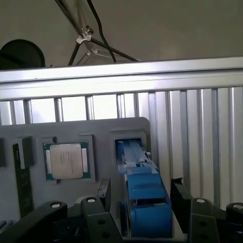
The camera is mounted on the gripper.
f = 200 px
I need to know which of the spot at pixel (239, 33) and the narrow green memory stick at (23, 184) is farther from the camera. Answer in JSON. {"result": "spot at pixel (239, 33)"}
From this vantage point, how far off is the small square silver chip at (67, 160), in inches? Answer in JSON. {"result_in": 9.4}
depth from camera for the spot at pixel (144, 53)
Use inches. Answer in JSON. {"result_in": 41.4}
Give me the depth of the spot at pixel (189, 76). Use inches. Answer in JSON. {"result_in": 10.0}
Checking: how far is the narrow green memory stick at (23, 184) from the small square silver chip at (67, 160), in inches? Answer in JSON. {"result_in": 2.4}
Please tell me the depth of the spot at pixel (140, 175) as seen from the camera. Use inches. Answer in JSON. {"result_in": 4.9}
